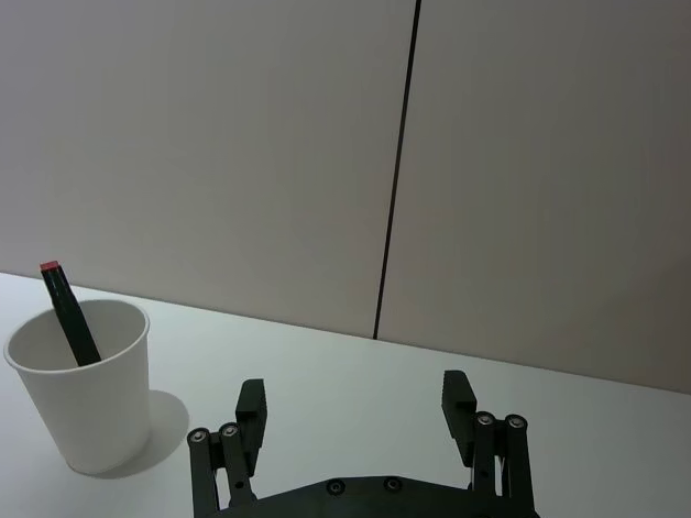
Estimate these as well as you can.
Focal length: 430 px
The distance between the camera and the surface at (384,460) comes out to 40.3 cm.
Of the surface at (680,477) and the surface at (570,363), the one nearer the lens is the surface at (680,477).
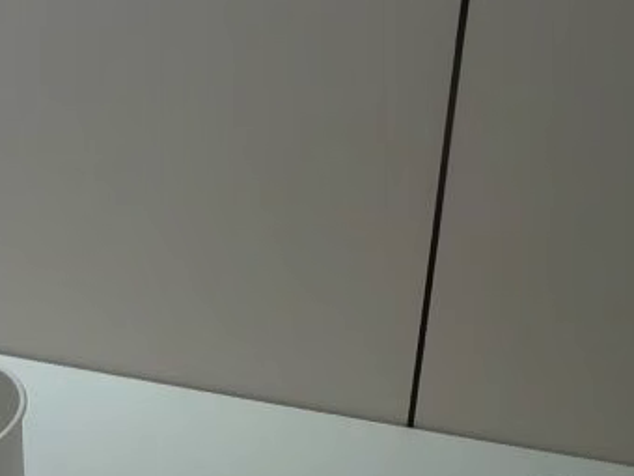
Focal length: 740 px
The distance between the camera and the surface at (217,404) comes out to 57.0 cm.
